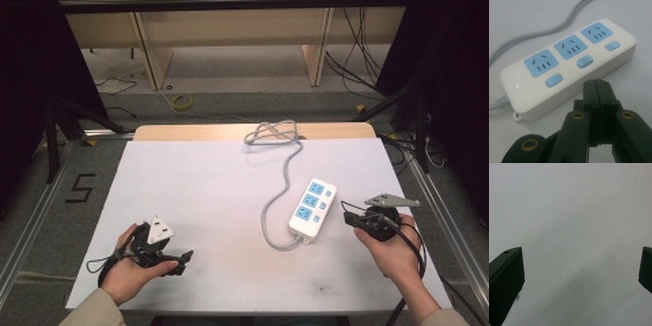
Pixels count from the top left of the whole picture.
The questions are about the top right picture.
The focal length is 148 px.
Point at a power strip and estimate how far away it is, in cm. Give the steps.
Location: (569, 64)
Endpoints: (509, 99), (629, 34)
Span in pixels = sqrt((629 - 509)**2 + (99 - 34)**2) = 136 px
Real span ~ 16.5 cm
Distance from the camera = focal length * real span / span in pixels = 148 * 16.5 / 136 = 18.0 cm
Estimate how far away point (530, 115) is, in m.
0.16
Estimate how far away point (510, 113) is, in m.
0.18
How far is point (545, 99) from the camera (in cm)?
15.4
